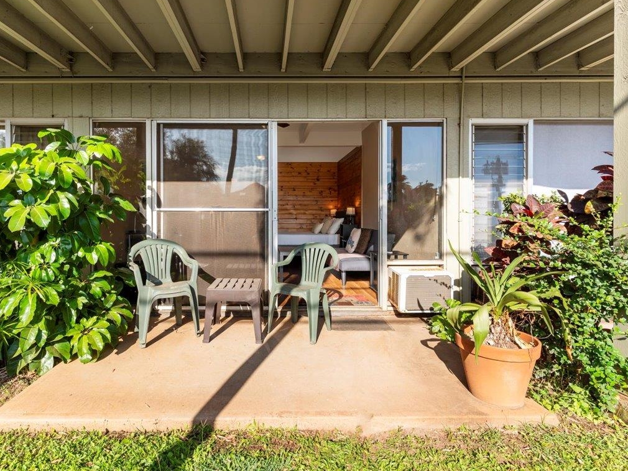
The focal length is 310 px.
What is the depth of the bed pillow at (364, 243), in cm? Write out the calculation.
Endpoints: (368, 228), (359, 254)
Real size ≈ 40.1 cm
Size in pixels = √((368 − 359)² + (254 − 228)²) = 28 px
Depth = focal length × real size / size in pixels = 310 × 40.1 / 28 = 444.0 cm
